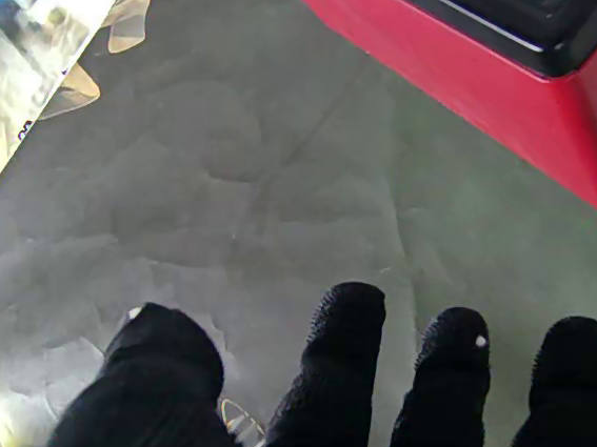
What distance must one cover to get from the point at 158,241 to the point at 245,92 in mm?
247

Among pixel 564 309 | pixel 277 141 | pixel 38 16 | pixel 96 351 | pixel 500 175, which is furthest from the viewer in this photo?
pixel 38 16

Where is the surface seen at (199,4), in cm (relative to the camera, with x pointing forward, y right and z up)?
(91.9, -13.9, 32.3)

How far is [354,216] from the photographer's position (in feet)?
2.388

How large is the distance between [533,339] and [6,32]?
1.707m

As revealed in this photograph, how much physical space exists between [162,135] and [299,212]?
27.1cm

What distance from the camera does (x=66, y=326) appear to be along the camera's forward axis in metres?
0.925

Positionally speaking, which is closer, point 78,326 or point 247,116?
point 247,116

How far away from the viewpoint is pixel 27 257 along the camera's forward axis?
3.299 feet

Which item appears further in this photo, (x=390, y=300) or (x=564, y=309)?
(x=390, y=300)

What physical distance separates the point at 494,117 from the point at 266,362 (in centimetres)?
50.0

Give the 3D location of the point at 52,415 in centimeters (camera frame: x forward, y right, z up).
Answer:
(89.4, -35.3, -28.3)

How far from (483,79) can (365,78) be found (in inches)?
19.56

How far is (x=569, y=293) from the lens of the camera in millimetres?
572

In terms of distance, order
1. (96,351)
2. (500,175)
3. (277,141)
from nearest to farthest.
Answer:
(500,175)
(277,141)
(96,351)

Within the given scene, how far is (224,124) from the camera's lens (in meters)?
0.859

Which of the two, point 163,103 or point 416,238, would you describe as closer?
point 416,238

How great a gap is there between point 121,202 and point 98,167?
7.8cm

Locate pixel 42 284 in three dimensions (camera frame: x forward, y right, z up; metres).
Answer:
(0.974, -0.390, -0.098)

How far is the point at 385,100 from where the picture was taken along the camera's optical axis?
73.6 cm

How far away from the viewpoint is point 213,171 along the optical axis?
85.3cm

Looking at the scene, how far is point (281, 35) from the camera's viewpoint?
83.7 cm

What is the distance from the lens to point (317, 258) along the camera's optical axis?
2.433 ft
